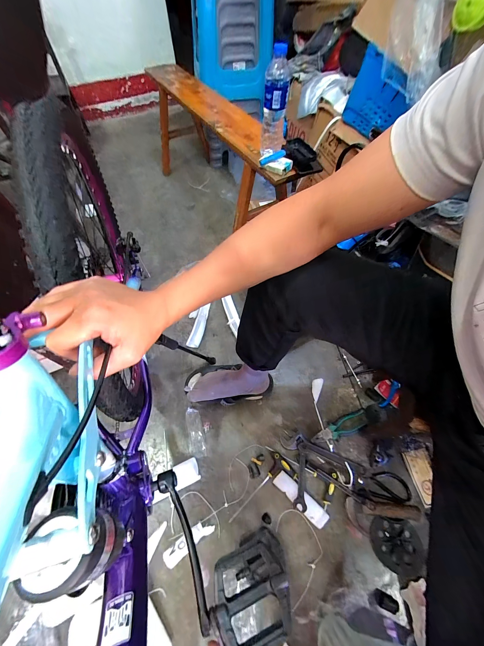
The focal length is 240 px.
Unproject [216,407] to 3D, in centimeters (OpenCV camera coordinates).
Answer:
(-8.0, 26.8, 75.5)

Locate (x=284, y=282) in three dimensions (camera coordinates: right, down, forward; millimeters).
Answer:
(63, -60, 358)

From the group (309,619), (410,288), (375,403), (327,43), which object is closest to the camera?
(410,288)

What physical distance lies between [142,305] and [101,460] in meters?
0.153

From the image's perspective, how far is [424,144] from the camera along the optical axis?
0.214m

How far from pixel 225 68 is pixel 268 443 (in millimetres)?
1648

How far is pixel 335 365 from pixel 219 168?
48.93 inches

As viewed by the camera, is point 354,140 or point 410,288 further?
point 354,140

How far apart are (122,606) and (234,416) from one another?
496mm

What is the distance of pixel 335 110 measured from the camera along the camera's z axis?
93.1 centimetres

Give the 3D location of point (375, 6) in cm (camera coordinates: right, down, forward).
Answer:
(40.0, -94.6, 73.6)

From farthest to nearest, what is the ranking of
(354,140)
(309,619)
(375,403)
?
1. (354,140)
2. (375,403)
3. (309,619)

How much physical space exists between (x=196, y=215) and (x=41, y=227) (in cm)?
109.8

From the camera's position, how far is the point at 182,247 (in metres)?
1.207

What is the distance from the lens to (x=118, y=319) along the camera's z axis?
0.242 meters

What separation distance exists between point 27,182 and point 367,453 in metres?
0.906

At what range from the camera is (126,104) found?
5.315 feet

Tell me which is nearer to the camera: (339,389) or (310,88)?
(339,389)

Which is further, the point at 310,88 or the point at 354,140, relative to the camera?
the point at 310,88

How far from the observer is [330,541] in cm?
58.5

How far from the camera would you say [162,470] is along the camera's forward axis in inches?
26.46

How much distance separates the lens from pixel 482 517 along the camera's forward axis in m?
0.361

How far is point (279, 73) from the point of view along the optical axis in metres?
0.615
